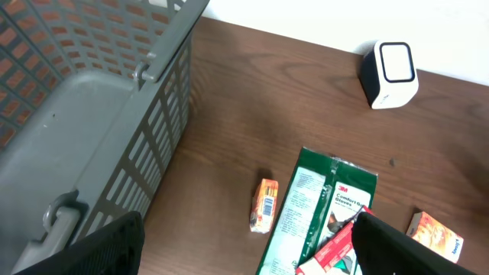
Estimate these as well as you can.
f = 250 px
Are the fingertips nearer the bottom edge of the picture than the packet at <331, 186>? Yes.
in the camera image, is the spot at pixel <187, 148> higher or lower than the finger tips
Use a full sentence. The spot at pixel <187, 148> is higher in the camera image.
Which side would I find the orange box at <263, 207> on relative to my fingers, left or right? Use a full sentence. To grasp the orange box at <263, 207>, the jaws have to slide right.
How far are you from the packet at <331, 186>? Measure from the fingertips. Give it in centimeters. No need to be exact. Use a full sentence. The packet at <331, 186> lies roughly 36 centimeters from the fingertips.
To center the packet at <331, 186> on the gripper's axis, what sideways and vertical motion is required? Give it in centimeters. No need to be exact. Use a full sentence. Aligning the claw with the packet at <331, 186> in the end effector's frame takes 15 centimeters to the right and 19 centimeters down.
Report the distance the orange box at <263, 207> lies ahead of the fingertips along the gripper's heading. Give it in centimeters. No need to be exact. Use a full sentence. In the gripper's forward direction, the gap from the tips to the orange box at <263, 207> measures 21 centimeters.
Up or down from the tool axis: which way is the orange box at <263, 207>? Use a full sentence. To aim directly at the orange box at <263, 207>, the end effector must shift, in its own frame, down.
